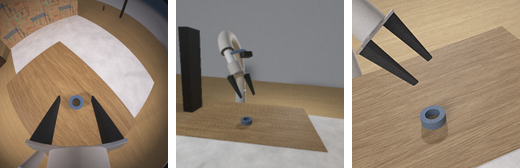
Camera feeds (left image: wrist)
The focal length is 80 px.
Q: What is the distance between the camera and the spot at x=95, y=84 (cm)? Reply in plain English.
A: The spot at x=95, y=84 appears at a camera distance of 32cm.
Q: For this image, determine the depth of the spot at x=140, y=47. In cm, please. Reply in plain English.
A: From the viewpoint of this photo, the spot at x=140, y=47 is 142cm away.
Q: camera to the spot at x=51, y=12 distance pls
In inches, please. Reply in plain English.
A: The distance between the lens and the spot at x=51, y=12 is 14in.
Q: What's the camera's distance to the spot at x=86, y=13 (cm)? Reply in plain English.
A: Relative to the camera, the spot at x=86, y=13 sits at a depth of 167cm.
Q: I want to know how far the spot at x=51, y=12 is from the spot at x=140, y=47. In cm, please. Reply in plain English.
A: As the crow flies, the spot at x=51, y=12 to the spot at x=140, y=47 is 201cm.
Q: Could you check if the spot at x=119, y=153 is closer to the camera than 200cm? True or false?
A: True.
